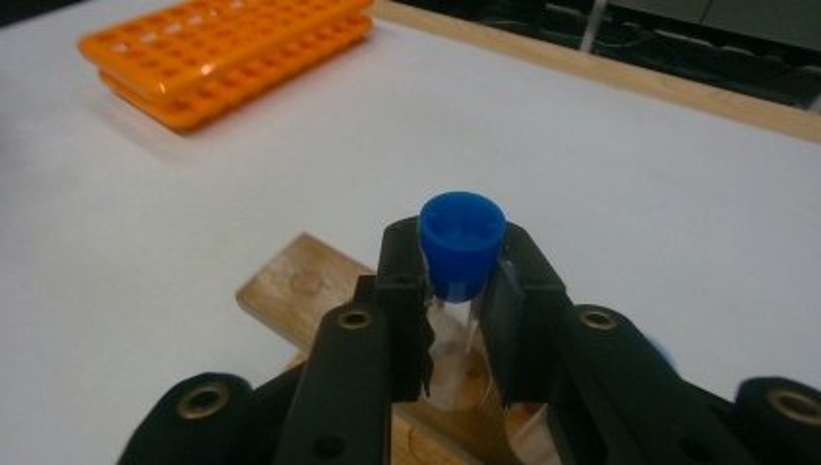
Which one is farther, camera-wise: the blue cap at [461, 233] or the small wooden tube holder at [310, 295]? the small wooden tube holder
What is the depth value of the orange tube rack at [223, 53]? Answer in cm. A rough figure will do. approximately 34 centimeters
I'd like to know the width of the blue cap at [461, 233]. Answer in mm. approximately 16 millimeters
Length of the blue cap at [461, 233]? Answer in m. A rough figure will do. approximately 0.02 meters
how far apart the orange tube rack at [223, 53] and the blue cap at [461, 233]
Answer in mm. approximately 328 millimeters
